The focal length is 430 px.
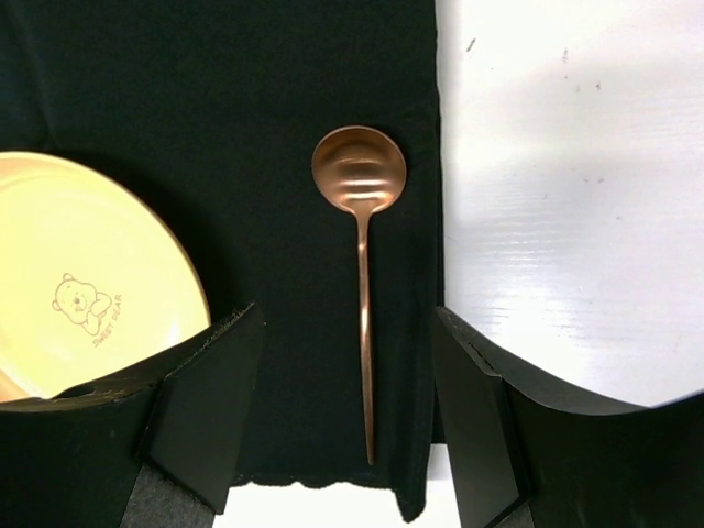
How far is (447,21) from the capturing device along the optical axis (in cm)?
21.2

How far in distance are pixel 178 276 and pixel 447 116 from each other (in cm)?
17.7

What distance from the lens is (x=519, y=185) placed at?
229 millimetres

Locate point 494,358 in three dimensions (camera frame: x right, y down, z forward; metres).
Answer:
(0.030, 0.022, 0.097)

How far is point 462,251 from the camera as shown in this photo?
0.797ft

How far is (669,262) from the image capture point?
232 millimetres

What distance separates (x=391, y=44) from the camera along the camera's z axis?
8.36 inches

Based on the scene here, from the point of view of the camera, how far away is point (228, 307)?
26.7 cm

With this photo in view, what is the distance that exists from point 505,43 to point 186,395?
0.697ft

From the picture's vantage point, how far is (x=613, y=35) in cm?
20.5

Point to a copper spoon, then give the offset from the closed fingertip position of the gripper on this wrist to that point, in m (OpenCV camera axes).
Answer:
(363, 275), offset (0.007, -0.011, 0.096)

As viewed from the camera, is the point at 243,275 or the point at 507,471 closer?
the point at 507,471

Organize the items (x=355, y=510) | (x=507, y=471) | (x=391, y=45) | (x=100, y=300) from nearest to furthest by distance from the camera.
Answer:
(x=507, y=471) → (x=391, y=45) → (x=100, y=300) → (x=355, y=510)

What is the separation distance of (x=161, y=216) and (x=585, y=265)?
0.805ft

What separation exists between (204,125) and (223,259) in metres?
0.076

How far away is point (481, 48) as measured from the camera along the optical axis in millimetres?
213

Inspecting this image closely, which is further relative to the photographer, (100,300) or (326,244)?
(100,300)

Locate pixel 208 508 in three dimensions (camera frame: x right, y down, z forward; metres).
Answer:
(-0.036, 0.058, 0.099)
